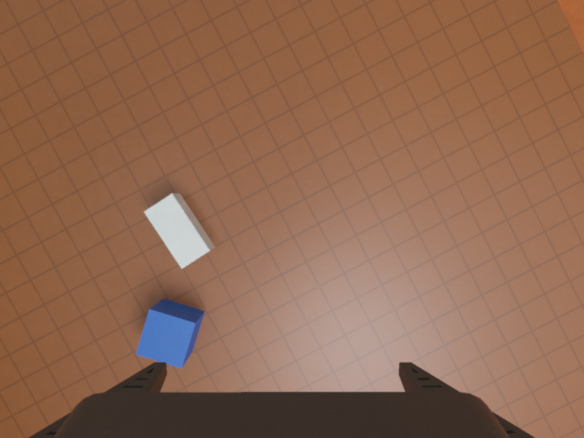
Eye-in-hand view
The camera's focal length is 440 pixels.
forward distance from the gripper tips along the approach axis to the cube at x=169, y=332: 245 millimetres
L/R offset from the fingertips to the cube at x=169, y=332: Left 112 millimetres
L/R of the surface at x=334, y=372 w.r.t. gripper: Right
